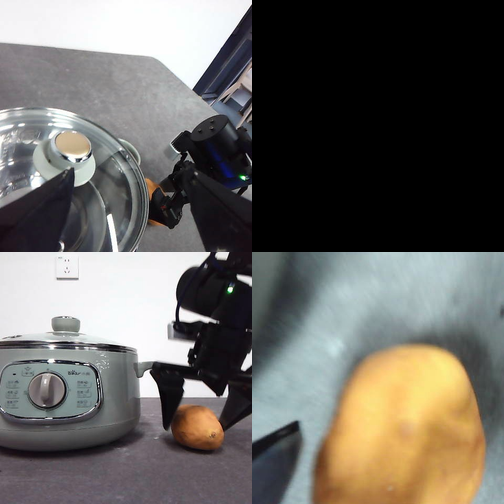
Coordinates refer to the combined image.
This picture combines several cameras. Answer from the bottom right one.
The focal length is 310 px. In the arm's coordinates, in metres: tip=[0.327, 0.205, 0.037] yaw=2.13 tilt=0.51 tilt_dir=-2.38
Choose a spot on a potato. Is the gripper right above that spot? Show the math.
Potato: at (403, 438)
Going straight down, the gripper lands at: (407, 428)
Offset right in the picture ≈ 0.003 m
Offset up in the picture ≈ -0.001 m
Picture right, in the arm's axes = (cos(yaw), sin(yaw)) = (cos(2.13), sin(2.13)) = (-0.531, 0.848)
Picture up, in the arm's axes = (-sin(yaw), cos(yaw)) = (-0.848, -0.531)
Move = offset right × picture right + offset up × picture up = 0.003 × (-0.531, 0.848) + (-0.001) × (-0.848, -0.531) = (-0.001, 0.003) m
Goal = tip + move = (0.327, 0.205) + (-0.001, 0.003) = (0.326, 0.208) m
Length of the move = √((-0.001)² + 0.003²) = 0.003 m
Lined up (within 0.02 m)? 0.003 < 0.02, so yes
